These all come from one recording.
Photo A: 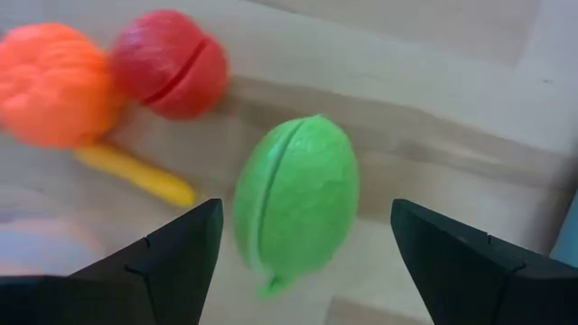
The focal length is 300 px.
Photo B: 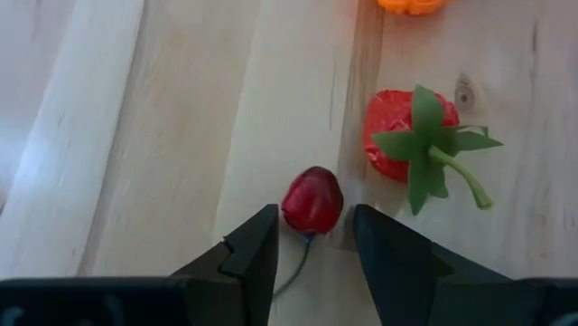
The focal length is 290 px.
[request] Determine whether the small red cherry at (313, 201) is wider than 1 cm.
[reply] yes
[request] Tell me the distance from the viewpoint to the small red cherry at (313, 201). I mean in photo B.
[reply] 10.1 cm
